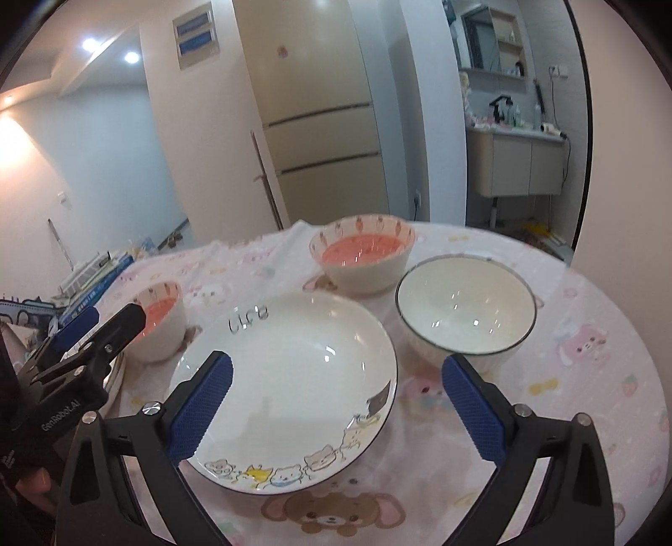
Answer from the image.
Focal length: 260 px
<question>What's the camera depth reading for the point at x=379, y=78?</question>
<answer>about 124.8 centimeters</answer>
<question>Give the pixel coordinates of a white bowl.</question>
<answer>x=464, y=311</answer>
